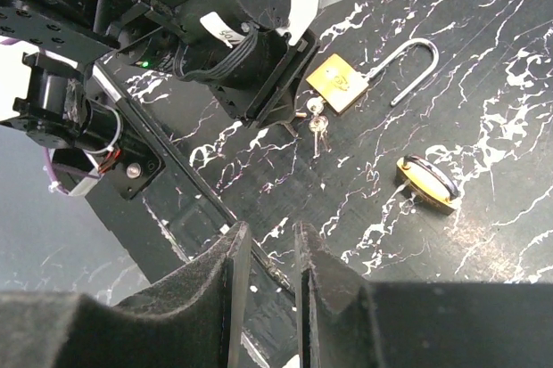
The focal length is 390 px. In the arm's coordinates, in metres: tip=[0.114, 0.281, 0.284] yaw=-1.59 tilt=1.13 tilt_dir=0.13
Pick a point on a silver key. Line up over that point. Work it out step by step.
Silver key: at (317, 126)
Going straight down, the gripper lands at: (356, 259)
Gap right in the image ≈ -0.036 m
Gap up in the image ≈ 0.149 m
Image right, in the arm's axes = (cos(yaw), sin(yaw)) = (cos(-1.59), sin(-1.59)) = (-0.019, -1.000)
Image up, in the arm's axes = (-sin(yaw), cos(yaw)) = (1.000, -0.019)
Move = gap right * image right + gap up * image up = -0.036 * (-0.019, -1.000) + 0.149 * (1.000, -0.019) = (0.150, 0.033) m
New position = tip + move = (0.114, 0.281) + (0.150, 0.033) = (0.264, 0.314) m
Length of the move = sqrt(0.150^2 + 0.033^2) = 0.154 m
Already lined up (within 0.02 m)? 0.154 >= 0.02, so no
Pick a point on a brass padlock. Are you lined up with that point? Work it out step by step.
Brass padlock: at (338, 82)
Going straight down, the gripper lands at: (356, 259)
Gap right in the image ≈ -0.008 m
Gap up in the image ≈ 0.193 m
Image right, in the arm's axes = (cos(yaw), sin(yaw)) = (cos(-1.59), sin(-1.59)) = (-0.019, -1.000)
Image up, in the arm's axes = (-sin(yaw), cos(yaw)) = (1.000, -0.019)
Move = gap right * image right + gap up * image up = -0.008 * (-0.019, -1.000) + 0.193 * (1.000, -0.019) = (0.193, 0.004) m
New position = tip + move = (0.114, 0.281) + (0.193, 0.004) = (0.307, 0.285) m
Length of the move = sqrt(0.193^2 + 0.004^2) = 0.193 m
Lined up (within 0.02 m)? 0.193 >= 0.02, so no
